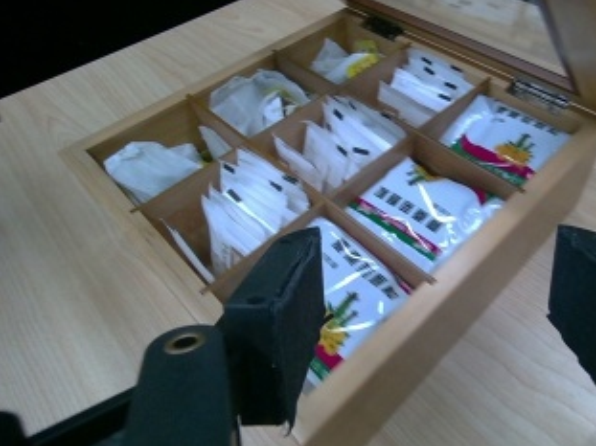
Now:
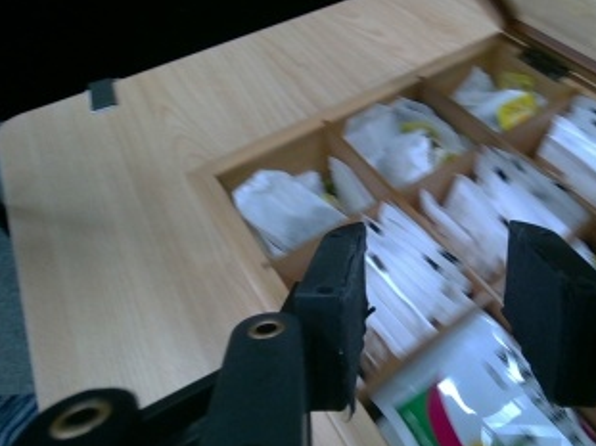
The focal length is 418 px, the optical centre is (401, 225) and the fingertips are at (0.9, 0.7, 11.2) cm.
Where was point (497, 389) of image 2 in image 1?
[331, 270]
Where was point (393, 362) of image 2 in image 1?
[243, 262]
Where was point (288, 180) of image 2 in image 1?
[160, 149]
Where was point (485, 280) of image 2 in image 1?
[324, 193]
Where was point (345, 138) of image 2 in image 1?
[212, 110]
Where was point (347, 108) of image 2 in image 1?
[210, 82]
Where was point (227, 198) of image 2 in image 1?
[99, 168]
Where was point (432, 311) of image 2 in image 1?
[279, 223]
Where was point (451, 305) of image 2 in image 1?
[292, 215]
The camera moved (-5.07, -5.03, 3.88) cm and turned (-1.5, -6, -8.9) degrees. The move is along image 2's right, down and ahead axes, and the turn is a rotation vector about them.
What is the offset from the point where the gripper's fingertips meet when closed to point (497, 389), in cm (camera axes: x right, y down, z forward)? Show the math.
Same point in image 1: (331, 270)
Lens distortion: small
Without the rotation = (331, 270) rotated by (1.5, 6, 8.9) degrees = (370, 251)
Disparity in y = 251 - 389 = -138 px
Pixels from centre = 251 - 225 = 26 px
Depth = (focal length * move down - pixels from centre * move ahead) / disparity = (418 * (-5.03) - 26 * 3.88) / (-138) = (-2102.54 - 100.88) / (-138) = -2203.42 / (-138) = 16.0 cm
Right of the camera = (x - centre x) * depth / focal length = (497 - 401) * 16.0 / 418 = 3.7 cm
Down from the camera = (y - centre y) * depth / focal length = (389 - 225) * 16.0 / 418 = 6.3 cm
Offset = (right, down, depth) - fingertips = (3.7, 6.3, 16.0) - (0.9, 0.7, 11.2) = (2.8, 5.6, 4.8) cm
Between the fingers? no
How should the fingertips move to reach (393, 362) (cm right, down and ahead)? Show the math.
Same point in image 1: (243, 262)
Lens distortion: small
Without the rotation = (243, 262) rotated by (1.5, 6, 8.9) degrees = (288, 229)
Disparity in y = 229 - 362 = -133 px
Pixels from centre = 229 - 225 = 4 px
Depth = (focal length * move down - pixels from centre * move ahead) / disparity = (418 * (-5.03) - 4 * 3.88) / (-133) = (-2102.54 - 15.52) / (-133) = -2118.06 / (-133) = 15.9 cm
Right of the camera = (x - centre x) * depth / focal length = (393 - 401) * 15.9 / 418 = -0.3 cm
Down from the camera = (y - centre y) * depth / focal length = (362 - 225) * 15.9 / 418 = 5.2 cm
Offset = (right, down, depth) - fingertips = (-0.3, 5.2, 15.9) - (0.9, 0.7, 11.2) = (-1.2, 4.5, 4.7) cm
Between the fingers? no
